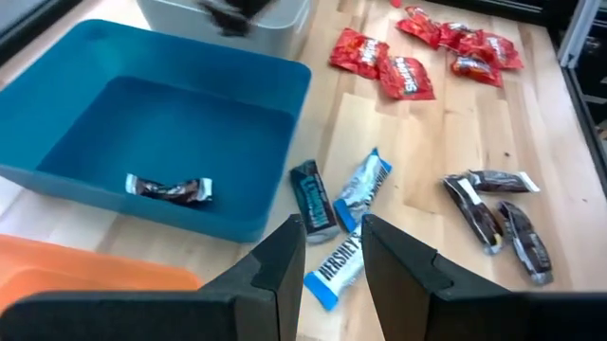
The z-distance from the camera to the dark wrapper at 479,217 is 12.0 inches.
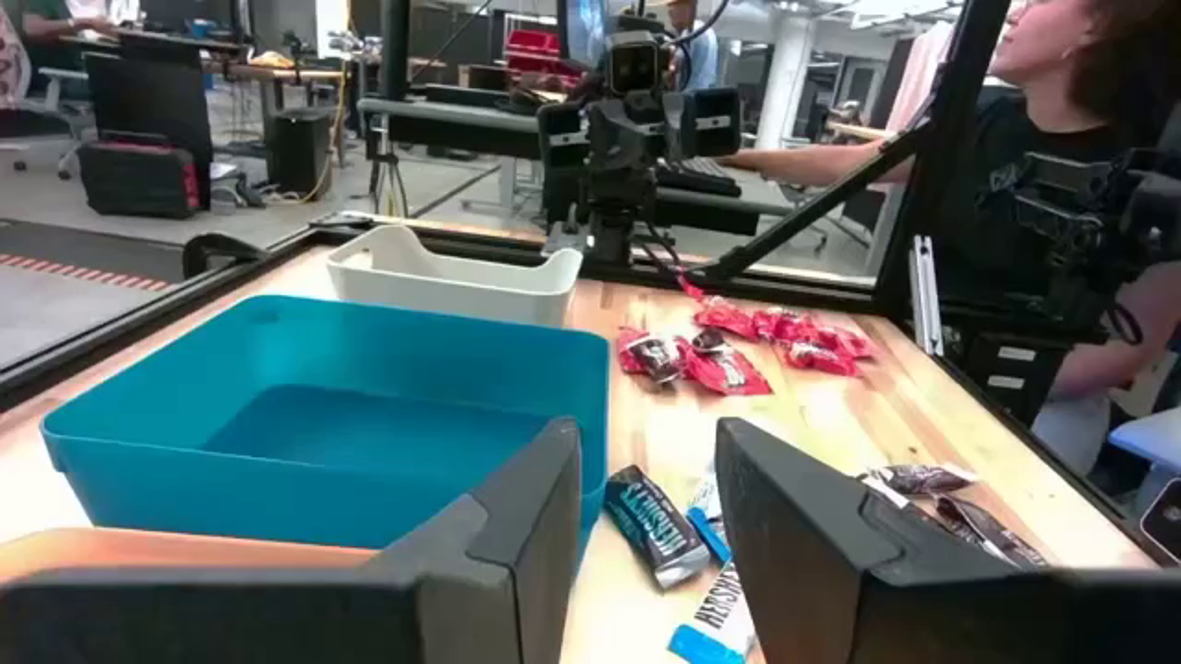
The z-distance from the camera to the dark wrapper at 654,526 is 12.8 inches.
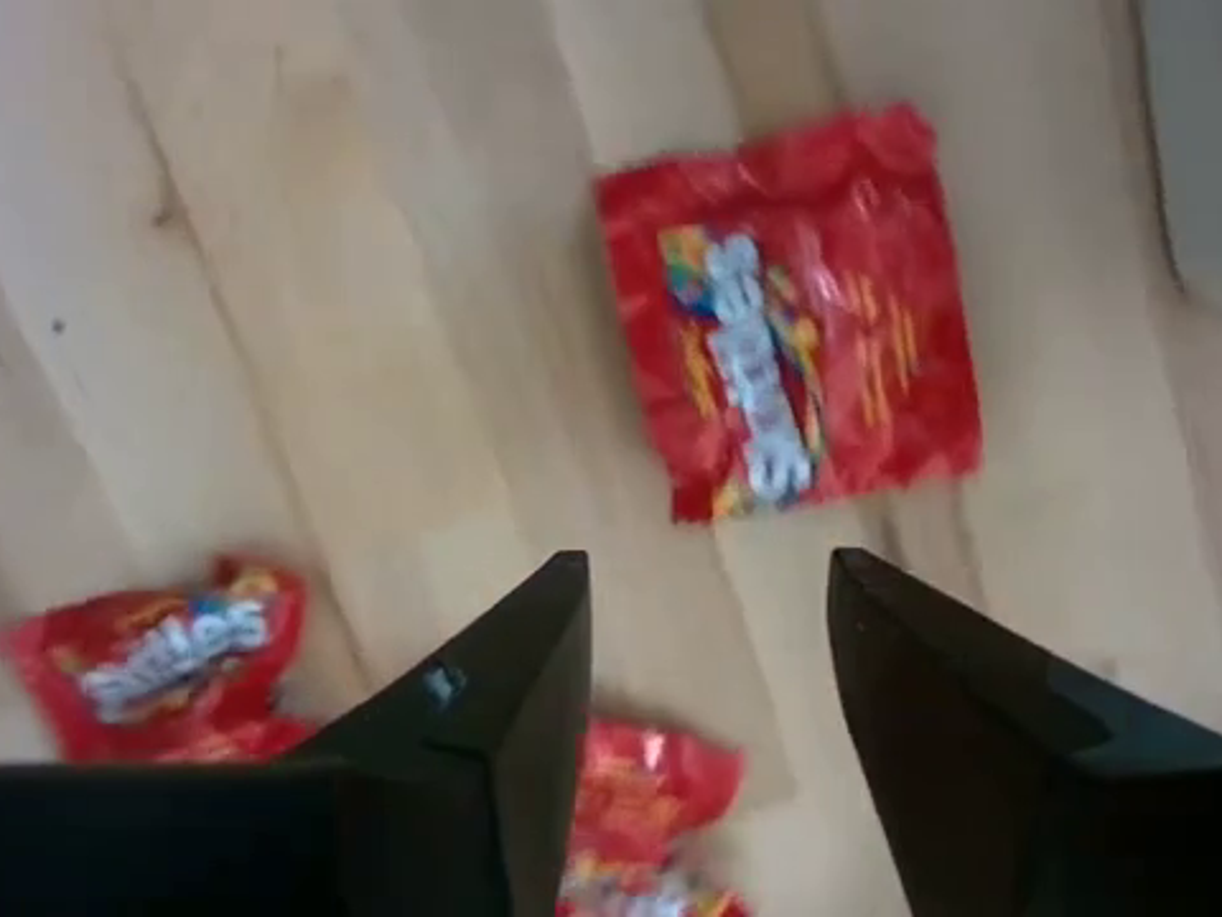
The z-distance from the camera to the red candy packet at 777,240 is 7.0 inches.
